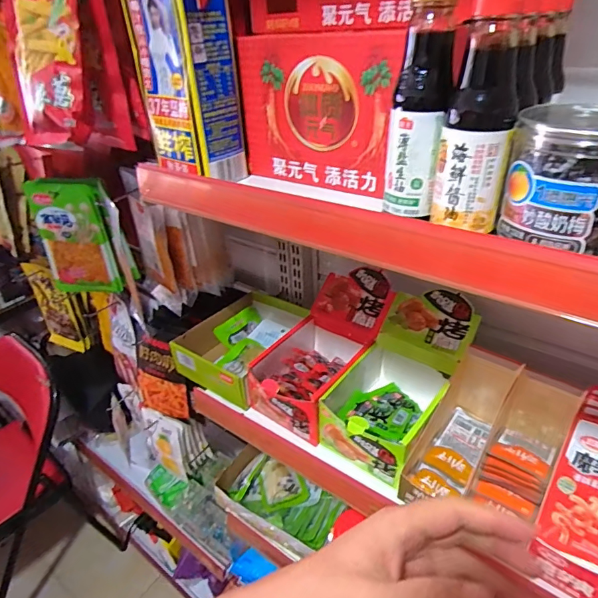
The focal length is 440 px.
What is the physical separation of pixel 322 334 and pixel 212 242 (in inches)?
9.48

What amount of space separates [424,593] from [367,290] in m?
0.504

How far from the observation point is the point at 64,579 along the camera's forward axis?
1.417m

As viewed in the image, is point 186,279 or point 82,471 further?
point 82,471

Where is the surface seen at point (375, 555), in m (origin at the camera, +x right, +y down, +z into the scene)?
(0.043, 0.144, 0.247)

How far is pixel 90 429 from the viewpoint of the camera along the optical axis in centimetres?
136.1

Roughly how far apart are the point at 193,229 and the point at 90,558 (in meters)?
1.317

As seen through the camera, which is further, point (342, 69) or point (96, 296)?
point (96, 296)

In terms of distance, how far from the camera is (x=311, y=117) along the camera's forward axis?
43.8 cm

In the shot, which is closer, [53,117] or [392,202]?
[392,202]

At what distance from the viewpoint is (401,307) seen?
25.81 inches

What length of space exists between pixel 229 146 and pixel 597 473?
0.512 metres

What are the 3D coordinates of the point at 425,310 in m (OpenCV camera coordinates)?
(0.186, 0.017, 0.645)

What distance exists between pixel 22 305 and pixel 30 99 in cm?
130.8

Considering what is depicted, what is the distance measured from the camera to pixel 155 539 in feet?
4.373

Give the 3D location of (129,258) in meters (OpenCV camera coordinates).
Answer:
(-0.290, -0.070, 0.750)

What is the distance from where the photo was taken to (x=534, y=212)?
28.4 cm

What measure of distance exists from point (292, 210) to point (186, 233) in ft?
0.808

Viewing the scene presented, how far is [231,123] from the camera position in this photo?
0.468 m

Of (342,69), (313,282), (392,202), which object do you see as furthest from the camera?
(313,282)

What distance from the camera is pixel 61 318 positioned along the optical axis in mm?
1102

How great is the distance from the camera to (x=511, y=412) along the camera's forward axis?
1.914 feet

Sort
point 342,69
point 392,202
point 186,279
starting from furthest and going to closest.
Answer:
1. point 186,279
2. point 342,69
3. point 392,202
